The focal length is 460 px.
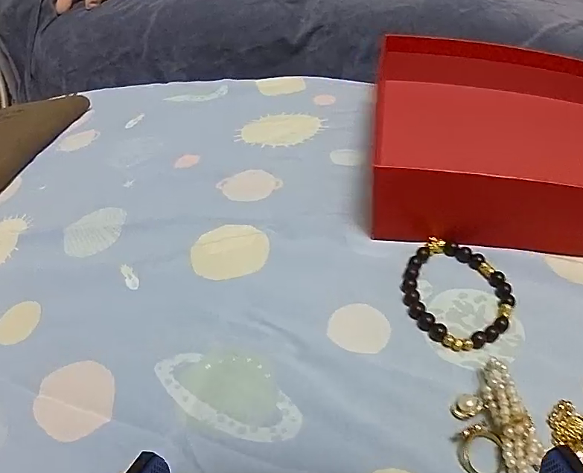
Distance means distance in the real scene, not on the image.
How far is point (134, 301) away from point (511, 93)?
0.377 meters

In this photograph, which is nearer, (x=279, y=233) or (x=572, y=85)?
(x=279, y=233)

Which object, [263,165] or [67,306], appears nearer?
[67,306]

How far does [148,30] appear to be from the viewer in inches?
34.34

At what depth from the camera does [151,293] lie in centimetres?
24.0

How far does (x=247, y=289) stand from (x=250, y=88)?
260mm

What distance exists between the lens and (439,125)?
352mm

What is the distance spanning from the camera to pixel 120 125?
0.406 metres

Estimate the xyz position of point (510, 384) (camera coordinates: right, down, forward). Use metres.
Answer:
(0.087, 0.057, 0.161)

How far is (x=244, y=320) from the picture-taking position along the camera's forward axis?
0.723 feet

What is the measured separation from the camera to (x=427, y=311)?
21.4cm

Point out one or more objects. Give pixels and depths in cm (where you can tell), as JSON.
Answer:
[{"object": "dark bead bracelet", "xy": [456, 293]}, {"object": "pearl strand", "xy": [508, 430]}, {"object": "empty red box", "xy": [534, 155], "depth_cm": 31.7}]

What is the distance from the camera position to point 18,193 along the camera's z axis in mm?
345

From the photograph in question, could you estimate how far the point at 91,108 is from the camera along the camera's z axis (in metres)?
0.454

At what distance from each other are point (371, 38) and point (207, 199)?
0.613 metres

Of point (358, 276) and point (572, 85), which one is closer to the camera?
point (358, 276)

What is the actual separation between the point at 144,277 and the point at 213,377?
0.082 m

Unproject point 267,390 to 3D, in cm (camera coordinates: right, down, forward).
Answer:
(-1.1, 6.5, 18.9)
